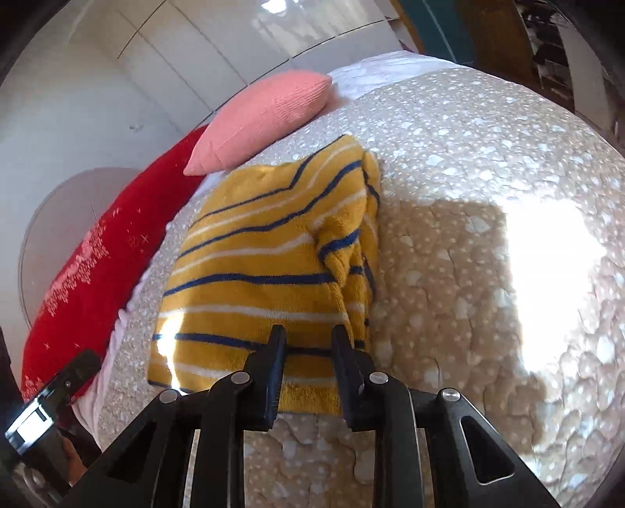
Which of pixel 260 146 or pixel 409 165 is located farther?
pixel 260 146

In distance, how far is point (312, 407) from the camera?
10.8 centimetres

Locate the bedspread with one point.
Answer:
(547,250)

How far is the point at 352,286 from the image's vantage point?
0.429 feet

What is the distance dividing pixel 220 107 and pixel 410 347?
2384 millimetres

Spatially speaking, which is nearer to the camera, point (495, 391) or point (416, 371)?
point (495, 391)

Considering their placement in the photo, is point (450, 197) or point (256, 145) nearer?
point (450, 197)

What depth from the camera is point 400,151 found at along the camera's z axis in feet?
0.775

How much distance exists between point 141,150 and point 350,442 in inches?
89.86

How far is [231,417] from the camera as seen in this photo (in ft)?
0.188

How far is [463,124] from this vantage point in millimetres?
206

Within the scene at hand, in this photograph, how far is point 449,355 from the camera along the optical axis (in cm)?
10.7

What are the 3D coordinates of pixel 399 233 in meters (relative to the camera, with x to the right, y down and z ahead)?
(0.068, -0.025, 0.174)

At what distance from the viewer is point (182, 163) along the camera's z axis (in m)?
0.740

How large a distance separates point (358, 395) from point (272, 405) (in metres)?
0.029

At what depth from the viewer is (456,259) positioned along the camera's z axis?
0.136 m

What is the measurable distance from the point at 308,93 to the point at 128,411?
0.663m

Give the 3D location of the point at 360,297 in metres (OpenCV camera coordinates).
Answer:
(0.028, 0.018, 0.131)
